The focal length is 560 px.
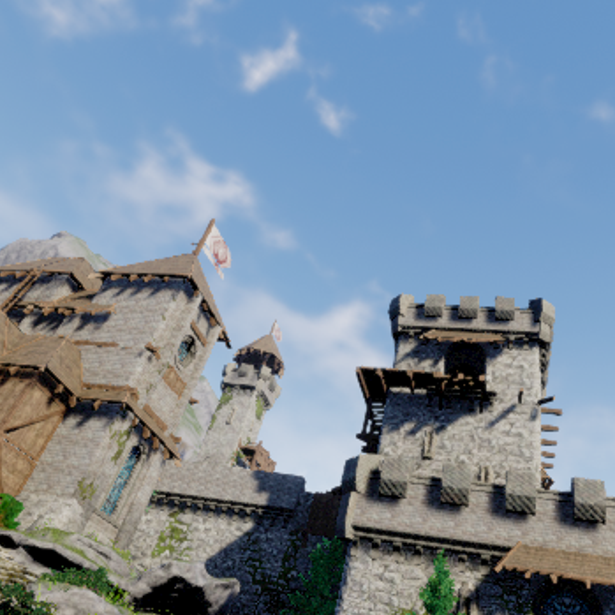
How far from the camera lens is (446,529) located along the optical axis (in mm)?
25860

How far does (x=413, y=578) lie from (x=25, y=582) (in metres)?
15.5

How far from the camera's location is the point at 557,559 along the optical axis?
23.5 meters

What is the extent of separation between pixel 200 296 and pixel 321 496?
17613 millimetres

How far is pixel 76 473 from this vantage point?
97.8 feet

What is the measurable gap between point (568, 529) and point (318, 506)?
846 inches

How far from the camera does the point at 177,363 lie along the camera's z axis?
119 ft

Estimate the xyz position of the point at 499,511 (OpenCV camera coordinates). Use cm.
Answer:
(907, 950, 2567)

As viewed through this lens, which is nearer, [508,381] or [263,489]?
[508,381]

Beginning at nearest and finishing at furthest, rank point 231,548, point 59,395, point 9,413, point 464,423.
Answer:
point 9,413 < point 59,395 < point 464,423 < point 231,548

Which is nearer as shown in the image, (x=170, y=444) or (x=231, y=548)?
(x=170, y=444)

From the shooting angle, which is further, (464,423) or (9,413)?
(464,423)

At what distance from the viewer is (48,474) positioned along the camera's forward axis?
3020cm

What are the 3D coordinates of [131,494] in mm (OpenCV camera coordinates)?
(-9412, 10285, 32975)

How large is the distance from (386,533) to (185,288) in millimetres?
19549

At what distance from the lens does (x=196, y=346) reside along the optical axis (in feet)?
125

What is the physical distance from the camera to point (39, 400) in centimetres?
3066

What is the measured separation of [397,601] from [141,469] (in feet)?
53.1

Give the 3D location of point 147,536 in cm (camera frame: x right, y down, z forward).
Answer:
(-1159, 1714, 4474)

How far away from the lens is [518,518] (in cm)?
2524

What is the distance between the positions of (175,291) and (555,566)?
85.0 ft

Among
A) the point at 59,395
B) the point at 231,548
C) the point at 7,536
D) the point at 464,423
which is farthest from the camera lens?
the point at 231,548

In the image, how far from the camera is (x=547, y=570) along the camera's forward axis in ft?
75.4
